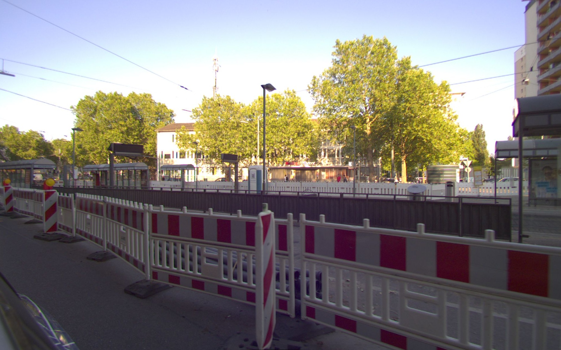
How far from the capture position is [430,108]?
35.7 meters

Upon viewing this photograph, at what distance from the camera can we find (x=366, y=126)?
1469 inches

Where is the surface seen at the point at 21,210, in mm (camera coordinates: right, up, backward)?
(-9419, -1317, -10766)

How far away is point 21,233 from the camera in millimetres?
7974

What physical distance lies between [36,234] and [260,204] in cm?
619

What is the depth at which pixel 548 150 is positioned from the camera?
12.4m

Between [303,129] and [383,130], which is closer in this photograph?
[383,130]

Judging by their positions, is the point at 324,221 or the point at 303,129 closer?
the point at 324,221

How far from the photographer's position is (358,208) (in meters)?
7.85

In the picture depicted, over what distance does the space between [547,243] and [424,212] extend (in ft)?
7.56

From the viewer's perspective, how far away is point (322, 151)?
61.3m

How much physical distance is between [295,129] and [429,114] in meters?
23.0

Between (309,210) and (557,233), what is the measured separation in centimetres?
631

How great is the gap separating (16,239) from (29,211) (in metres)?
3.83

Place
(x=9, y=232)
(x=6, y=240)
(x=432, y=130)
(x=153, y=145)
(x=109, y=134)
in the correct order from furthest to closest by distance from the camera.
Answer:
(x=153, y=145)
(x=109, y=134)
(x=432, y=130)
(x=9, y=232)
(x=6, y=240)

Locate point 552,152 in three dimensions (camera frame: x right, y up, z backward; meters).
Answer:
(11.64, 0.90, -12.27)

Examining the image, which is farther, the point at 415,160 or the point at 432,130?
the point at 415,160

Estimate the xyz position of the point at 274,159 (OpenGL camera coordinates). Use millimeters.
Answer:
(-244, 2639, -55777)

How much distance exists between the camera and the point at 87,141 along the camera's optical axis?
65.7 metres

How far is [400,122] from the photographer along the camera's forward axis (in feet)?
126

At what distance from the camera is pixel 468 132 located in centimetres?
3866

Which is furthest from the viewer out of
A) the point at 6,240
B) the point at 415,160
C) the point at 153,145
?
the point at 153,145

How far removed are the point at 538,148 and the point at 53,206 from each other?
1776 centimetres
